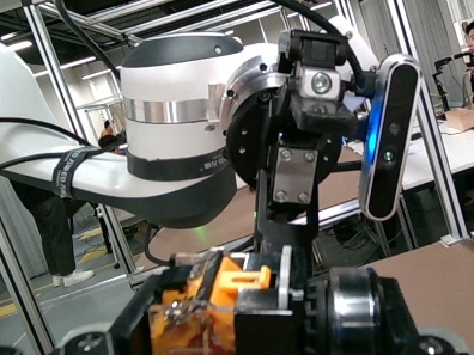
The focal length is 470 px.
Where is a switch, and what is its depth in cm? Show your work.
Pixel: (220, 331)
Edges: (149, 313), (234, 340)
Apparent span = √((234 - 149)² + (340 - 313)²) = 89 px
Actual span ≈ 2.6 cm
Depth = focal length × actual span / apparent span = 470 × 2.6 / 89 = 13.7 cm
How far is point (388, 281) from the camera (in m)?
0.148
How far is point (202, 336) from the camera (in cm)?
12.6
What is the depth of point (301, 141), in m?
0.322
